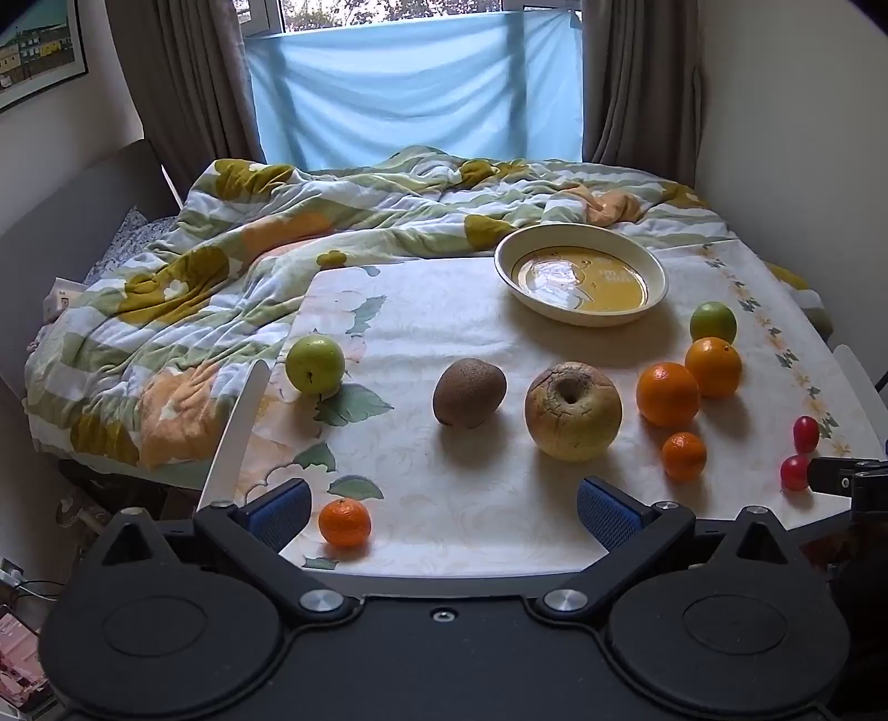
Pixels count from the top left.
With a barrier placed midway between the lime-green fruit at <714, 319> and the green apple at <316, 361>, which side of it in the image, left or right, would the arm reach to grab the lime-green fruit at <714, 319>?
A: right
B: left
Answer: A
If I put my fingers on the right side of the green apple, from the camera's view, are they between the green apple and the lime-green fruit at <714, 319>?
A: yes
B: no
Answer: A
